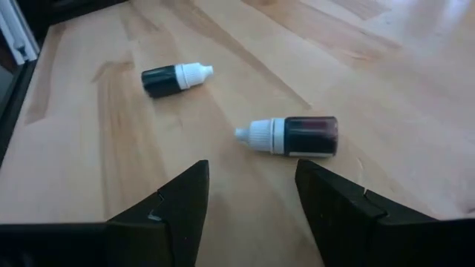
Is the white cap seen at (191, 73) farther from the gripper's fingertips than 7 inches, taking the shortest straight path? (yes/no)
No
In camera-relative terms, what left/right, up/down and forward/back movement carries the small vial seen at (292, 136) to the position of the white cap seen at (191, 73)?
2.0 inches to the left, 1.5 inches up, 2.0 inches forward
